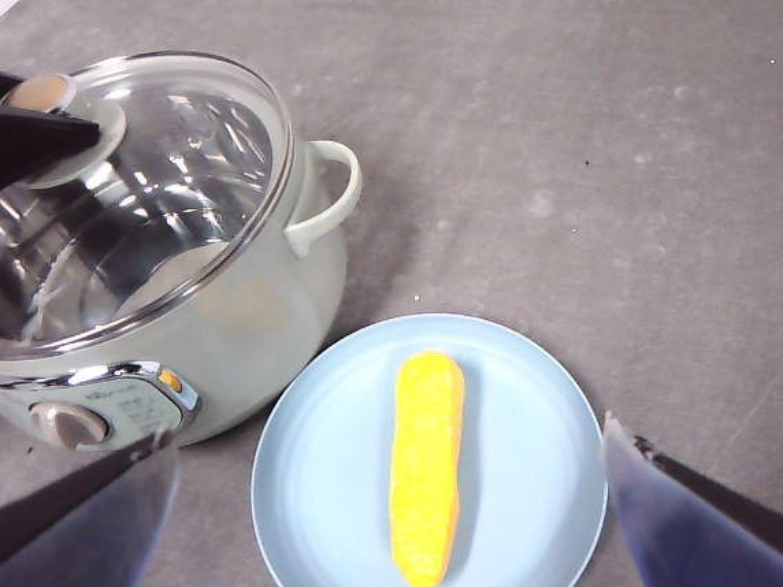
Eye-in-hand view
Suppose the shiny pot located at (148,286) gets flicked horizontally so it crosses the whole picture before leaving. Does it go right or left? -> right
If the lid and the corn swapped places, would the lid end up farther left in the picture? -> no
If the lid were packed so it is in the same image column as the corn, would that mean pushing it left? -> no
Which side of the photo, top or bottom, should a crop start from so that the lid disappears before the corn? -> top
